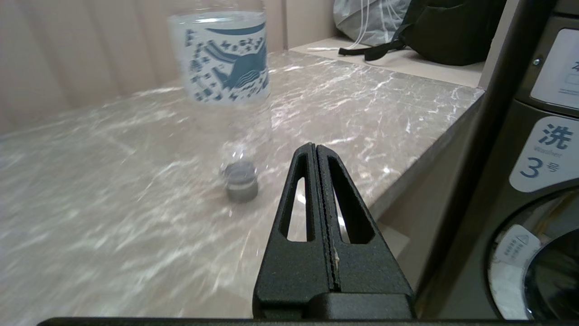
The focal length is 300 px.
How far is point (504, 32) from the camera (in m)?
0.47
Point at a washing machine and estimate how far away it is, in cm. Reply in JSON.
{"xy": [507, 277], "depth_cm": 62.6}
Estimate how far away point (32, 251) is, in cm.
25.4
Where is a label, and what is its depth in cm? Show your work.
Position in the image: (555, 88)
Edge pixels: (554, 40), (554, 104)
Apparent span = 104 - 40 = 64 px
Actual span ~ 9.6 cm
Distance = focal length * actual span / apparent span = 300 * 9.6 / 64 = 45.0 cm
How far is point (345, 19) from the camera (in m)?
0.86
